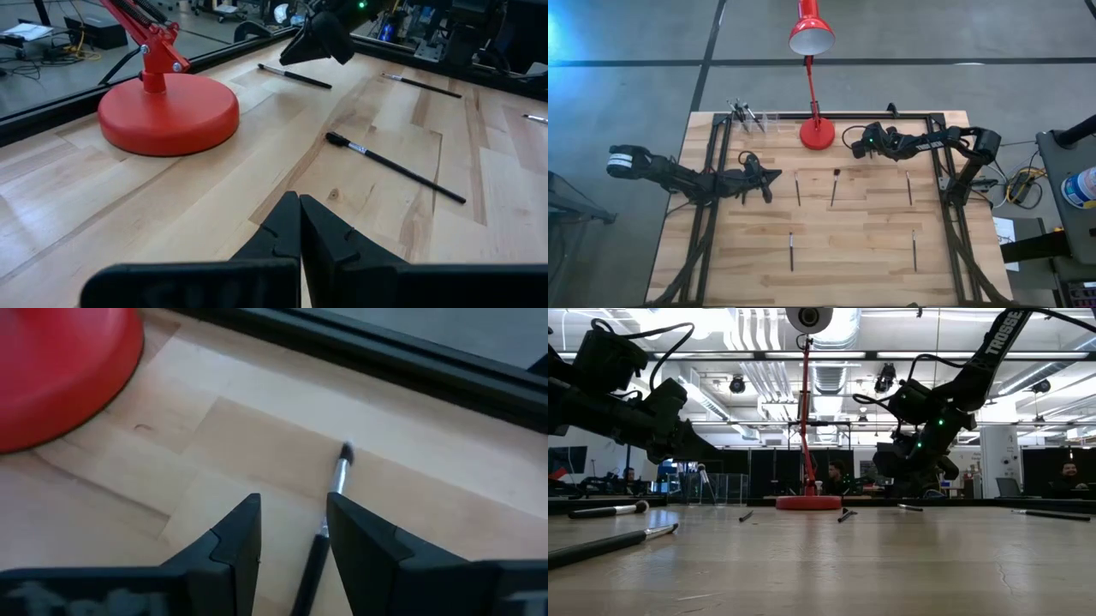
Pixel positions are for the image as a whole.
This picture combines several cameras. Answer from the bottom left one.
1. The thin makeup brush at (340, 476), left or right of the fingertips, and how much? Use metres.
0.025 metres to the right
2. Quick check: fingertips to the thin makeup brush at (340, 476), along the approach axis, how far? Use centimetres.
approx. 3.7 centimetres
